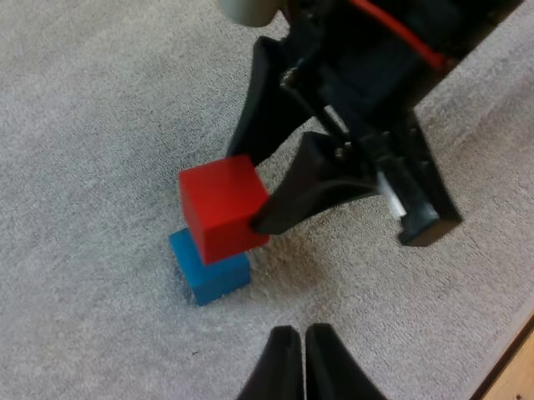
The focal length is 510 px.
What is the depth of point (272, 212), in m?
0.236
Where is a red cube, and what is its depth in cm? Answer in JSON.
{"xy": [221, 209], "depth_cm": 25.3}
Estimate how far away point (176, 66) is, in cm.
44.5
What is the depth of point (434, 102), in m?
0.425
